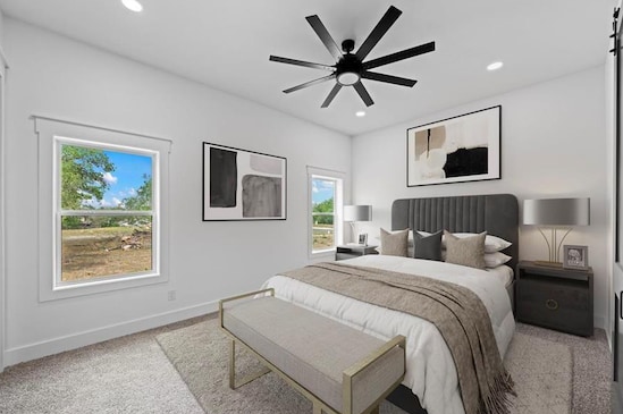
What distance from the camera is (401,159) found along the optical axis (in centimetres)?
474

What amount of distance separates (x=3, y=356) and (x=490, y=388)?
371 cm

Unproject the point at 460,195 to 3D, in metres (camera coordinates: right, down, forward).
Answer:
(2.16, -0.16, 3.96)

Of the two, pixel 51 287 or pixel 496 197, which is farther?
pixel 496 197

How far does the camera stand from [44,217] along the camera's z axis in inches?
98.1

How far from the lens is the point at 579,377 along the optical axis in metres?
2.06

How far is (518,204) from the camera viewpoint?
135 inches

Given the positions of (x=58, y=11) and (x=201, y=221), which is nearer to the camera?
(x=58, y=11)

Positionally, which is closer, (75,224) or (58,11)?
(58,11)

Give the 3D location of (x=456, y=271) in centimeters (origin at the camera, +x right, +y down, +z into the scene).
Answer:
(146, 65, 272)

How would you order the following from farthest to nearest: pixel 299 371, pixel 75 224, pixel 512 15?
pixel 75 224 > pixel 512 15 > pixel 299 371

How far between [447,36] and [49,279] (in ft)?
13.8

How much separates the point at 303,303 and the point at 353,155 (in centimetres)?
384

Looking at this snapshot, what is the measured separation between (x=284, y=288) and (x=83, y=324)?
6.54ft

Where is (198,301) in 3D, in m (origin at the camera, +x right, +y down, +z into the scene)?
(-1.42, 1.19, 3.42)

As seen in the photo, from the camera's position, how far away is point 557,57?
2.83 metres

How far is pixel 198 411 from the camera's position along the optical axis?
69.7 inches

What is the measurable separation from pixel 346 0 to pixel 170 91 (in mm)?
2230

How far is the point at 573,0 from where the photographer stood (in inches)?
81.8

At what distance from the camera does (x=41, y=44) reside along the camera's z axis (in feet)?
8.21

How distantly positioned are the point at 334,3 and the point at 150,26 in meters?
1.62

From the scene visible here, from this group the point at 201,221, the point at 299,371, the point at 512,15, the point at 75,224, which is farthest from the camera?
the point at 201,221
